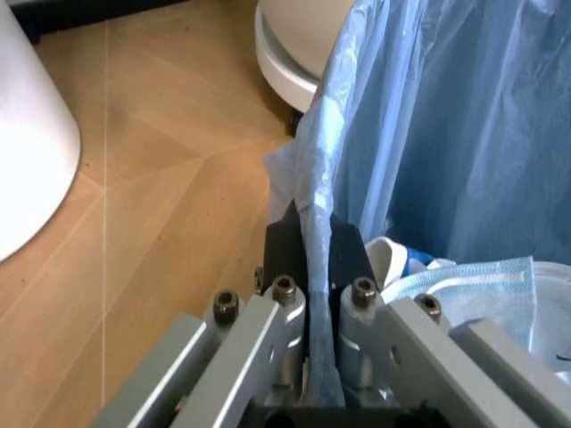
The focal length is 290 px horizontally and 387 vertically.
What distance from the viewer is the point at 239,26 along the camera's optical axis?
0.778 meters

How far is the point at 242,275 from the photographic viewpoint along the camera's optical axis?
495mm

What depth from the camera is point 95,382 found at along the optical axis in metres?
0.427

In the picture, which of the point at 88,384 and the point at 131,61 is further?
the point at 131,61

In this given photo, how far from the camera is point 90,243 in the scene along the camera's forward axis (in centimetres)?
51.9

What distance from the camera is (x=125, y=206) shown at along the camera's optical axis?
550 mm

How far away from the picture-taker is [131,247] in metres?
0.516

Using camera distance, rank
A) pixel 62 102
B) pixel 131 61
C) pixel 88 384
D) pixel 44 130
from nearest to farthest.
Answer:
pixel 88 384 < pixel 44 130 < pixel 62 102 < pixel 131 61

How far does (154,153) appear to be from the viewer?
0.602 metres

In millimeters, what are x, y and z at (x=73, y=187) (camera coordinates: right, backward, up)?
(-410, -567, 38)

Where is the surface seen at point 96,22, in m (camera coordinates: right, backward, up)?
(-0.503, -0.783, 0.387)

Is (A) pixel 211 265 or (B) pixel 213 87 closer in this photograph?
(A) pixel 211 265

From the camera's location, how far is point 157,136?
2.035 feet

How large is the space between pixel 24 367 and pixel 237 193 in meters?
0.385

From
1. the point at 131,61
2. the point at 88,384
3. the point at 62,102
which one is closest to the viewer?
the point at 88,384

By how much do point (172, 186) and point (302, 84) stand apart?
0.946 feet

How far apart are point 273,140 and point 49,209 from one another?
0.430 metres

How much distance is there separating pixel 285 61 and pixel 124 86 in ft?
1.319

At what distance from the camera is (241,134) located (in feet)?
2.046

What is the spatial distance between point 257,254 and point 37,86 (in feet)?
1.399

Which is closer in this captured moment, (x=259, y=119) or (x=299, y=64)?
(x=299, y=64)

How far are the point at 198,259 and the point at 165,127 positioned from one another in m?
0.259

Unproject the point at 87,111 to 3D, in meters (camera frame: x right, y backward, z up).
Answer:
(-0.439, -0.652, 0.173)
